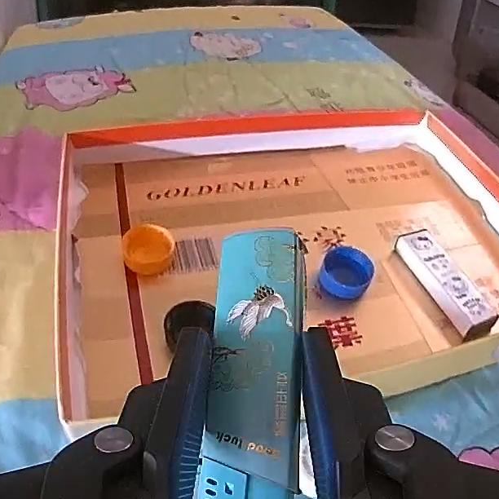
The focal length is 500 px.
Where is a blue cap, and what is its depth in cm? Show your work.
Location: (346, 270)
Edges: (322, 261), (368, 284)
Span in pixels = sqrt((368 - 322)**2 + (284 - 261)**2) = 51 px
Actual span ~ 3.1 cm
Depth = focal length * actual span / span in pixels = 500 * 3.1 / 51 = 30.4 cm
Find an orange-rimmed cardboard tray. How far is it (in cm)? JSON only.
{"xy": [369, 178], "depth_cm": 38.2}
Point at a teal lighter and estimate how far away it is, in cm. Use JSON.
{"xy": [247, 487], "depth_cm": 10.0}
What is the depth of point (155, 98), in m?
0.464
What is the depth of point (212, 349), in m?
0.121
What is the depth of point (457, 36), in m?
1.919
